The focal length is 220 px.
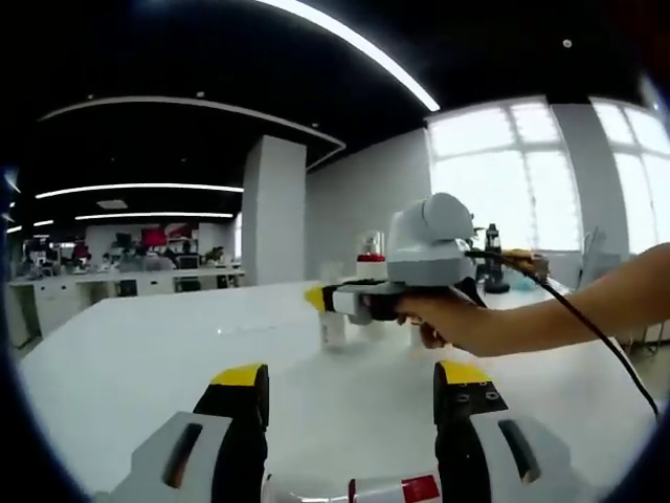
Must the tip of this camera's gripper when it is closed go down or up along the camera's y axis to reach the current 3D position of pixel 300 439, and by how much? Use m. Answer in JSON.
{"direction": "down", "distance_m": 0.077}

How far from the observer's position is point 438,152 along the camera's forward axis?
222.9 cm

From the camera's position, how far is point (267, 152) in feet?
8.42

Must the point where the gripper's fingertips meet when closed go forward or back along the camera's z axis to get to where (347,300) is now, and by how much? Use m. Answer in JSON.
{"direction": "forward", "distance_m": 0.089}

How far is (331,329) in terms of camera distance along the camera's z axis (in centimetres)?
29.0

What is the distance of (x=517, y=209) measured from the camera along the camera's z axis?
1663 mm

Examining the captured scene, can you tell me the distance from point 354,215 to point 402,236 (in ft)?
9.89

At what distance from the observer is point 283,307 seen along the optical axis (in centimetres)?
55.9

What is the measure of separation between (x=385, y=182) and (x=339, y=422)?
2879 mm

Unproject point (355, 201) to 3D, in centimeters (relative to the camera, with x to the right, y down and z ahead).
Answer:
(13.2, -88.5, 309.4)

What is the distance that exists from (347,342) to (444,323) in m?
0.19

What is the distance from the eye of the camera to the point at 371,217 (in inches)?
114.62

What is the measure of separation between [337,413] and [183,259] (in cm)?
429.6

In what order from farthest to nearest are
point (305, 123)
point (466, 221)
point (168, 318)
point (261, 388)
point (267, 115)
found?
1. point (305, 123)
2. point (267, 115)
3. point (168, 318)
4. point (466, 221)
5. point (261, 388)

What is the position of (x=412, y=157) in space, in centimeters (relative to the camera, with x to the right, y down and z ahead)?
(82.0, -129.9, 241.6)

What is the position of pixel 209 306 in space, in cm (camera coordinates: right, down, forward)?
(-38.5, 12.1, 53.3)

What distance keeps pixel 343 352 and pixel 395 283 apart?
0.467 ft

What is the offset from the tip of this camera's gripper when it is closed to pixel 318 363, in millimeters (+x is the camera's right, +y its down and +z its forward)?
(-31, 72, 128)

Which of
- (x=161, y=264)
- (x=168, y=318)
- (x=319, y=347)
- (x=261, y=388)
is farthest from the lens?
(x=161, y=264)

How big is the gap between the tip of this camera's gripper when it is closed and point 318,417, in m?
0.08

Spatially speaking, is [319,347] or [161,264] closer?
[319,347]

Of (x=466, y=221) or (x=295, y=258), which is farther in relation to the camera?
(x=295, y=258)

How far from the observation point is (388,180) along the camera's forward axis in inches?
105.57

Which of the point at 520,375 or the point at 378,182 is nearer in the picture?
the point at 520,375

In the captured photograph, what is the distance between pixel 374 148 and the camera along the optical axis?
9.244ft

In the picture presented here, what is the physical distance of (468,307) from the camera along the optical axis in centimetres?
16.1

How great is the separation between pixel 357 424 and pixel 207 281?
14.893 ft
